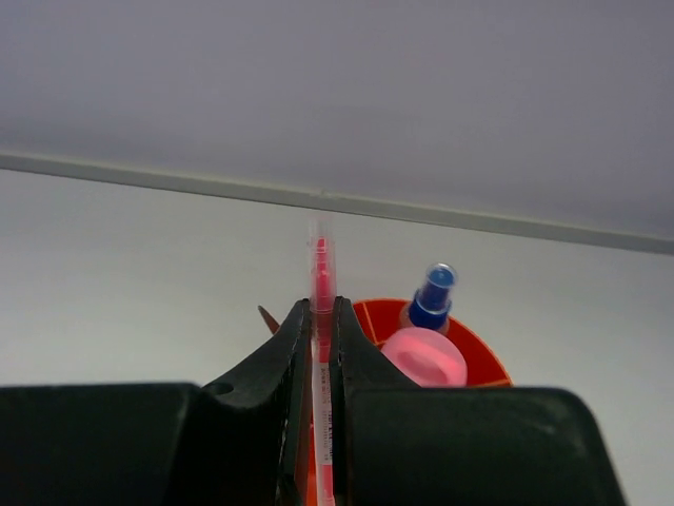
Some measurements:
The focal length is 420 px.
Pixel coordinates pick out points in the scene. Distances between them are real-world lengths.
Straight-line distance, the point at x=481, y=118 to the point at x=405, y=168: 10 cm.
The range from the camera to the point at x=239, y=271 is 41 cm.
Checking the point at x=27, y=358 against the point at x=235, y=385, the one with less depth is the point at x=235, y=385.
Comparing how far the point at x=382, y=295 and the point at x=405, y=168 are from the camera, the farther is the point at x=405, y=168.
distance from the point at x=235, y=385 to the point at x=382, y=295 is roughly 33 cm
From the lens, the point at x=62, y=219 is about 44 cm away.
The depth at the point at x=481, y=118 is 41 cm.
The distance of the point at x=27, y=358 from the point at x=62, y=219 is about 16 cm.
